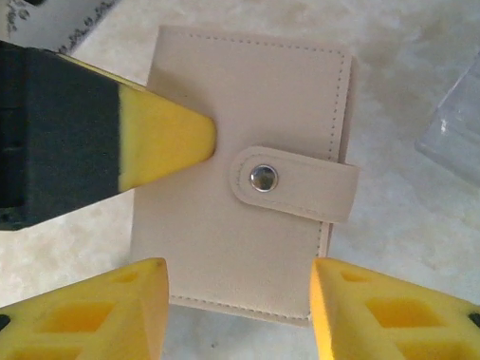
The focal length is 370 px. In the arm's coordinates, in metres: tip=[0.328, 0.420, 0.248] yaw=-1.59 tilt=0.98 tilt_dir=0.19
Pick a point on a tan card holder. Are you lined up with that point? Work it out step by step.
Tan card holder: at (246, 217)
Spot straight below the gripper: (278, 295)
Error right in the picture ≈ -0.008 m
Error up in the picture ≈ 0.026 m
Picture right, in the arm's axes = (cos(yaw), sin(yaw)) = (cos(-1.59), sin(-1.59)) = (-0.019, -1.000)
Picture up, in the arm's axes = (-sin(yaw), cos(yaw)) = (1.000, -0.019)
Move = error right × picture right + error up × picture up = -0.008 × (-0.019, -1.000) + 0.026 × (1.000, -0.019) = (0.026, 0.008) m
Goal = tip + move = (0.328, 0.420) + (0.026, 0.008) = (0.354, 0.428) m
Length of the move = √(0.026² + 0.008²) = 0.027 m
Lined up (within 0.02 m)? 0.027 ≥ 0.02, so no
